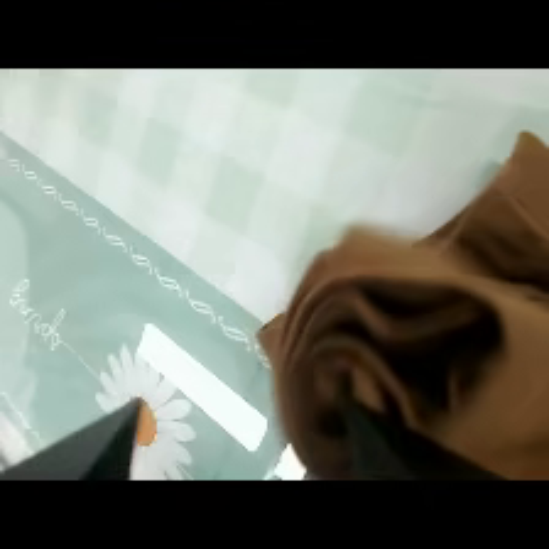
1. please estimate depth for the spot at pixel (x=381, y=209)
Its depth is about 278 mm.
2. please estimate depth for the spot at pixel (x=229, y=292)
Its depth is about 354 mm.
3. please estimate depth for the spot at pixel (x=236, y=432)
Its depth is about 360 mm.
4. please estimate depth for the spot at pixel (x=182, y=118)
Its depth is about 369 mm.
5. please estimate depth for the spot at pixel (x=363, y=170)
Its depth is about 283 mm.
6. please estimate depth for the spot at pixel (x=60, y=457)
Its depth is about 143 mm.
